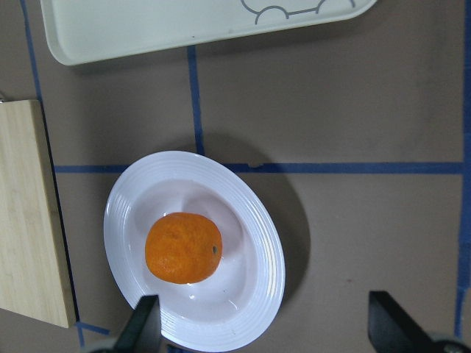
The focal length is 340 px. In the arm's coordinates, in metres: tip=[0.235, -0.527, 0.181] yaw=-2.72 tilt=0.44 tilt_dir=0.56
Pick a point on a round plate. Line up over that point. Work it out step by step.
Round plate: at (219, 312)
Going straight down, the gripper lands at: (330, 211)
Offset right in the image ~ -0.115 m
Offset up in the image ~ -0.123 m
Image right, in the arm's axes = (cos(yaw), sin(yaw)) = (cos(-2.72), sin(-2.72)) = (-0.912, -0.409)
Image up, in the arm's axes = (-sin(yaw), cos(yaw)) = (0.409, -0.912)
Move = offset right * image right + offset up * image up = -0.115 * (-0.912, -0.409) + (-0.123) * (0.409, -0.912) = (0.055, 0.159) m
Target = tip + move = (0.235, -0.527) + (0.055, 0.159) = (0.290, -0.368) m
Length of the move = sqrt(0.055**2 + 0.159**2) = 0.168 m
Already lined up (within 0.02 m)? 0.168 >= 0.02, so no
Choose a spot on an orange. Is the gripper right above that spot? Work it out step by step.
Orange: at (184, 243)
Going straight down, the gripper lands at: (330, 211)
Offset right in the image ~ -0.123 m
Offset up in the image ~ -0.027 m
Image right, in the arm's axes = (cos(yaw), sin(yaw)) = (cos(-2.72), sin(-2.72)) = (-0.912, -0.409)
Image up, in the arm's axes = (-sin(yaw), cos(yaw)) = (0.409, -0.912)
Move = offset right * image right + offset up * image up = -0.123 * (-0.912, -0.409) + (-0.027) * (0.409, -0.912) = (0.101, 0.075) m
Target = tip + move = (0.235, -0.527) + (0.101, 0.075) = (0.336, -0.452) m
Length of the move = sqrt(0.101**2 + 0.075**2) = 0.126 m
Lined up (within 0.02 m)? 0.126 >= 0.02, so no
